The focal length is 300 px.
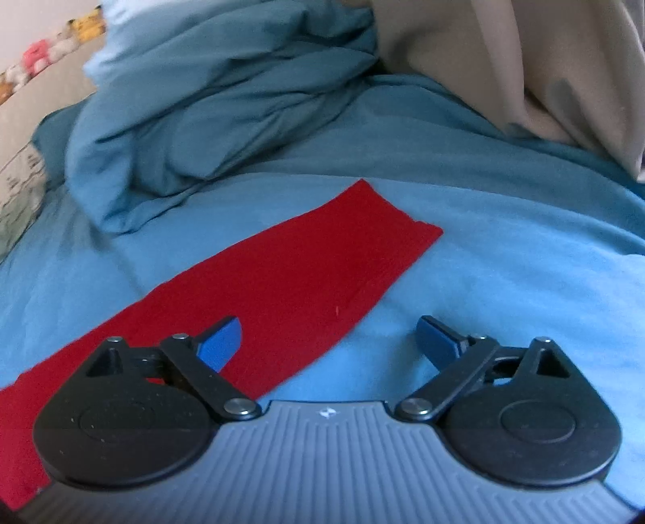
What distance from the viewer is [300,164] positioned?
24.7cm

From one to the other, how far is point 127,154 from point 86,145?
0.043 meters

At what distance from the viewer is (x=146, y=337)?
15.0cm

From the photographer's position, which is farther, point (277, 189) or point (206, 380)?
point (277, 189)

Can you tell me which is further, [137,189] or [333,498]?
[137,189]

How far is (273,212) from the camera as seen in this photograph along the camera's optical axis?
0.210 meters

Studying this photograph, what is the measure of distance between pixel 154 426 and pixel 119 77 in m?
0.287

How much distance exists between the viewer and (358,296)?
0.495ft

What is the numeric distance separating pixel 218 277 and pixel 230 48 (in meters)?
0.210

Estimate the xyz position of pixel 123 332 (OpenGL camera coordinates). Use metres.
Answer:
(-0.137, -0.050, -0.162)

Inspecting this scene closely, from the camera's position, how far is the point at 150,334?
0.497 feet

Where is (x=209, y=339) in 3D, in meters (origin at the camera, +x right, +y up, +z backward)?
(-0.043, -0.029, -0.099)

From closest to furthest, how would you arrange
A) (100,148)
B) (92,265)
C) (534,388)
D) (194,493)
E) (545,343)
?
(194,493) < (534,388) < (545,343) < (100,148) < (92,265)

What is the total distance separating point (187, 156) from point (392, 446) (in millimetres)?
256

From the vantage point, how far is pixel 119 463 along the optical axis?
0.113 ft

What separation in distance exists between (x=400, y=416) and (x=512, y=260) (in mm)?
114

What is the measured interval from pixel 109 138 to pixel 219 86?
0.113 meters

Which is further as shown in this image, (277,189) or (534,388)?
(277,189)

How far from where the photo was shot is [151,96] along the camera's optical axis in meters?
0.200

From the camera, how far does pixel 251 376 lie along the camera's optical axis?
0.423 ft

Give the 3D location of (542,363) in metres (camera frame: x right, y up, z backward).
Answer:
(0.069, -0.034, -0.074)

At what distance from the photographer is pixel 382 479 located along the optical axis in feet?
0.130

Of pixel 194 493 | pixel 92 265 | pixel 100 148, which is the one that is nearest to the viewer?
pixel 194 493
